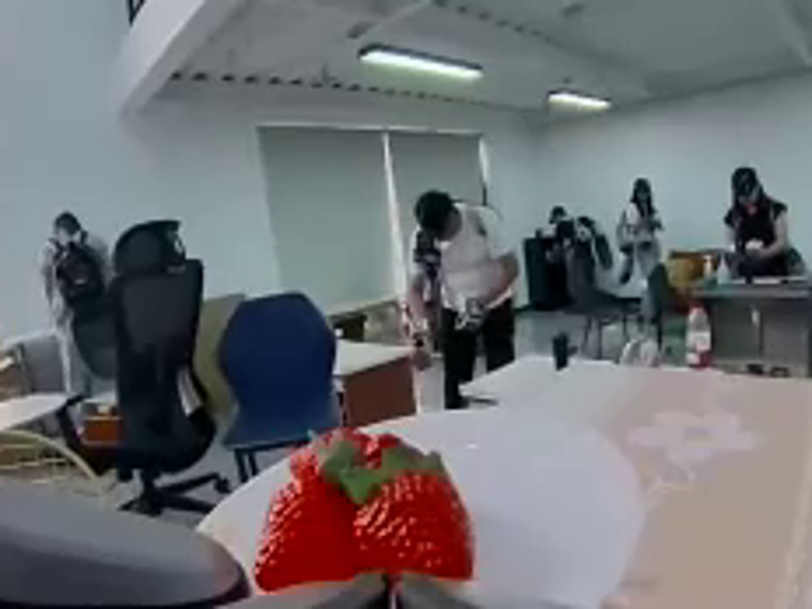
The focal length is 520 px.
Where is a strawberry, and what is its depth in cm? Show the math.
Position in the image: (362, 516)
Edges: (267, 513), (463, 502)
Apparent size = sqrt((463 - 267)^2 + (513 - 502)^2) = 196 px
True size: about 5.8 cm
Depth = focal length * true size / apparent size = 520 * 5.8 / 196 = 15.4 cm
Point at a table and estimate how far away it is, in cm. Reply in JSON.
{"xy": [729, 488], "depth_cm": 52.0}
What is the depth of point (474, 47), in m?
3.876
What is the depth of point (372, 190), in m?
5.410
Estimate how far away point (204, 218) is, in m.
4.381
